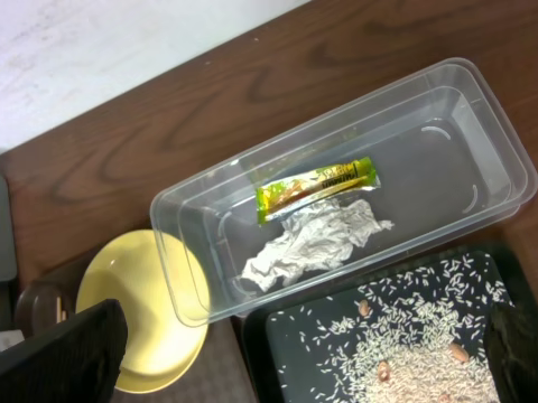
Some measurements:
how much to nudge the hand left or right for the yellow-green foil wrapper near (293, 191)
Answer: 10mm left
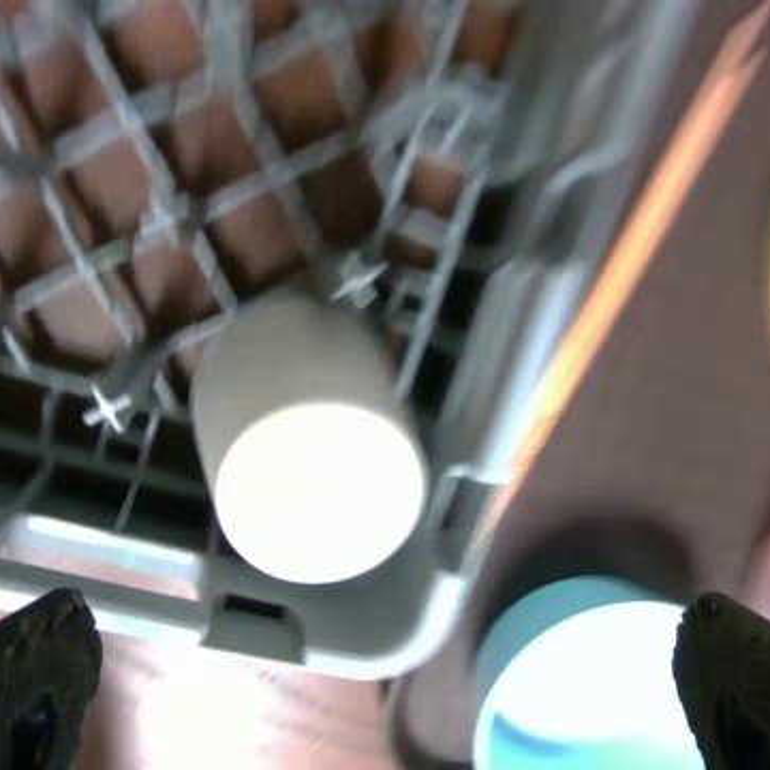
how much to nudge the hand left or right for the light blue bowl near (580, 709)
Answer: 99mm right
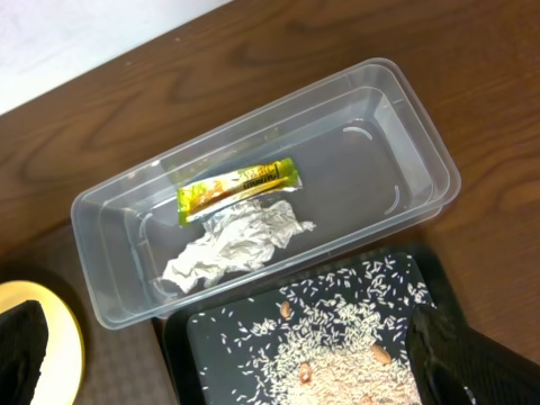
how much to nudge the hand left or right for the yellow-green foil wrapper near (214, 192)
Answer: 10mm left
